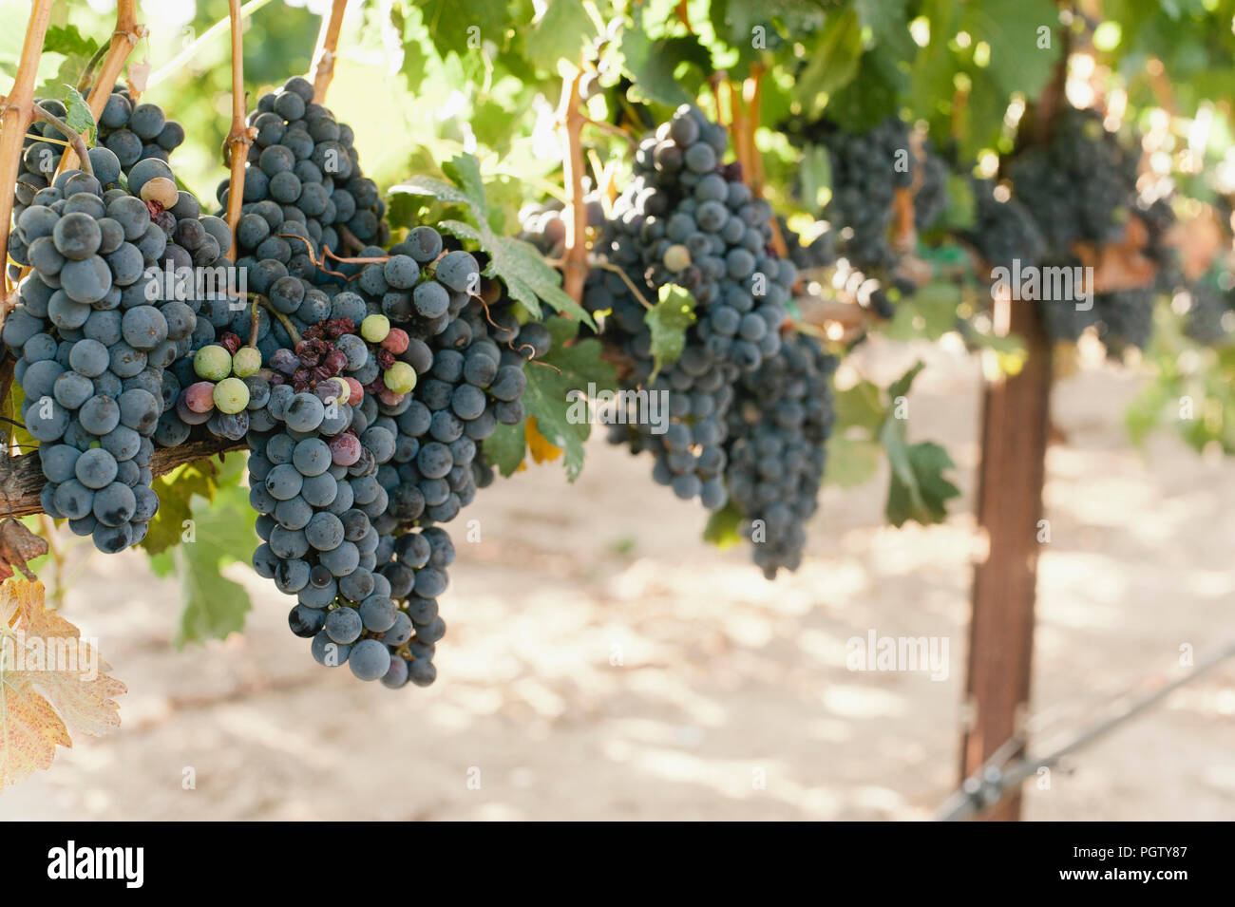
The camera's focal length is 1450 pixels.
Depth of the vine stem @ 575,186 from the viewer?
Answer: Around 0.689 m.
Can you tell if the grape bunch in background @ 721,343 is closer to the camera than the wooden vineyard post @ 1005,551?
Answer: Yes.
Is the grape cluster @ 381,445 more in the foreground than the spot at pixel 693,407?
Answer: Yes.
